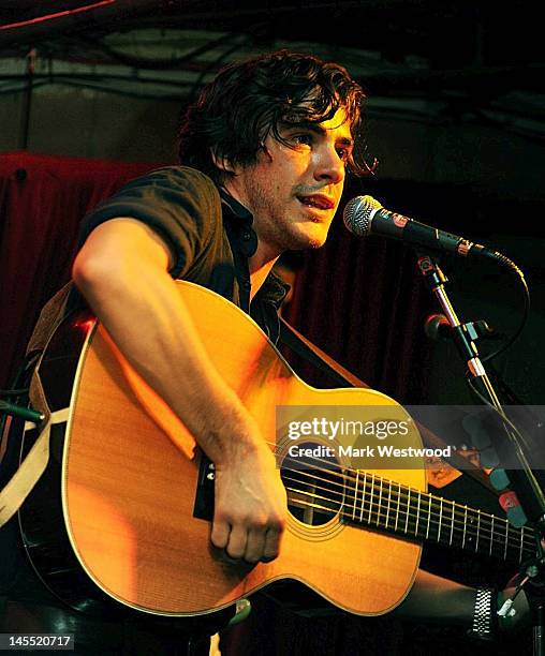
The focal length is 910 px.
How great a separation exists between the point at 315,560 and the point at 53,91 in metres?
3.09

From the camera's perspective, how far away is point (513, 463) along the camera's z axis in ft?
6.86

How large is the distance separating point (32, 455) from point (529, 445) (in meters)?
1.37

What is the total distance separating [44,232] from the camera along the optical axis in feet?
14.3

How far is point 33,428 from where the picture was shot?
1.73 meters

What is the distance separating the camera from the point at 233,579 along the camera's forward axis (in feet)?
6.24

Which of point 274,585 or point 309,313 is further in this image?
point 309,313

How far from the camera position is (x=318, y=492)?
7.08ft

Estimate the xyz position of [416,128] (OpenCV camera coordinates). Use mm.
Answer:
(706, -979, 4461)

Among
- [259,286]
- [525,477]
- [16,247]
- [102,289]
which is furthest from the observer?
[16,247]

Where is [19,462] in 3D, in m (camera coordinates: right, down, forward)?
(-0.49, 0.26, 1.79)

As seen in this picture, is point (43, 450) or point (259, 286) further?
point (259, 286)

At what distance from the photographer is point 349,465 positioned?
2.27 meters

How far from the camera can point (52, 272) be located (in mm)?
4336

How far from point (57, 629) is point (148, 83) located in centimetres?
320

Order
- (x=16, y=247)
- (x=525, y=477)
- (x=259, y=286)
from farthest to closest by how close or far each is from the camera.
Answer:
(x=16, y=247), (x=259, y=286), (x=525, y=477)

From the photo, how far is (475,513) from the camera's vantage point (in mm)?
2502

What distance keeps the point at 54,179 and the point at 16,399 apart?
266 centimetres

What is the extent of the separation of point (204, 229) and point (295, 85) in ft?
2.31

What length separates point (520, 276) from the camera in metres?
2.11

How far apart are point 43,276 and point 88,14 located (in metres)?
1.26

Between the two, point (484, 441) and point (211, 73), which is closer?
point (484, 441)

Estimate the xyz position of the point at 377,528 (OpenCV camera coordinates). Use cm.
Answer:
(26, 50, 227)
